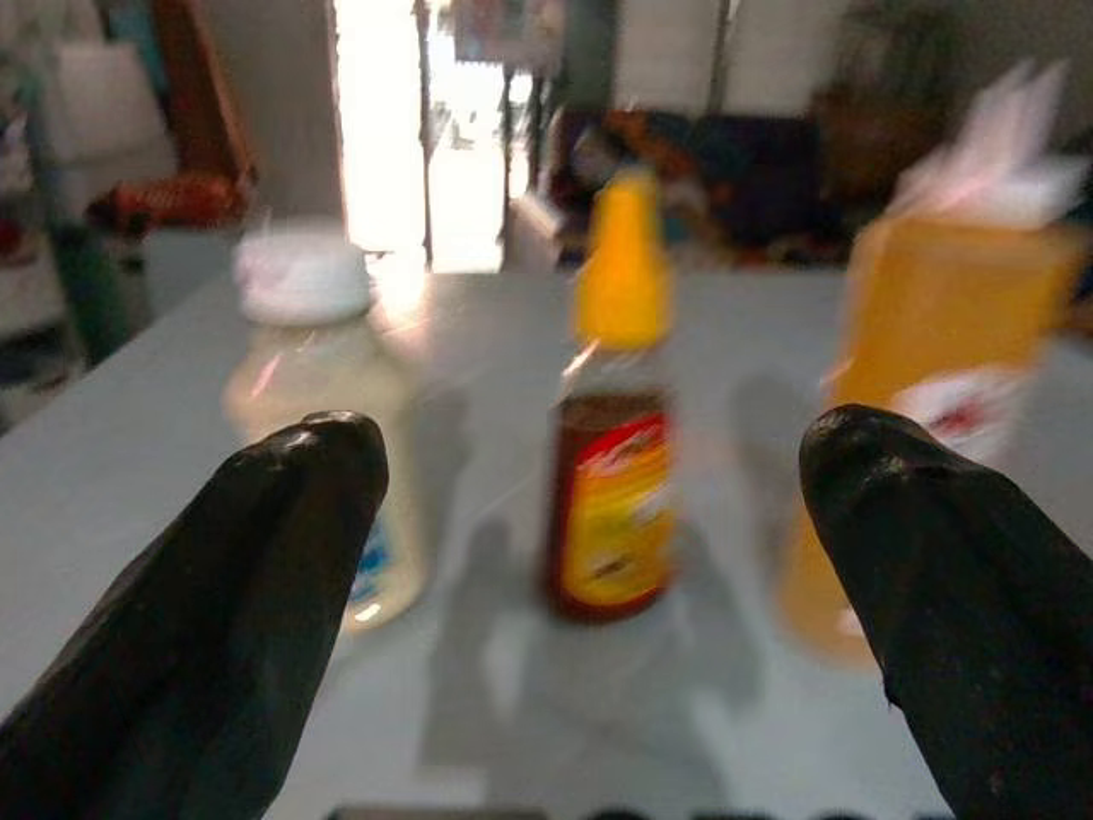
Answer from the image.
Wedging a spacer between the bottle at (608, 530) and the white nozzle cap at (298, 274), should it be placed just left or right of the white nozzle cap at (298, 274) in the image?
Answer:
Right.
Suppose someone mistakenly exchanged the positions of the bottle at (608, 530) and the white nozzle cap at (298, 274). Would the bottle at (608, 530) end up on the left or right of the white nozzle cap at (298, 274) from this camera's view?
Answer:
Left.
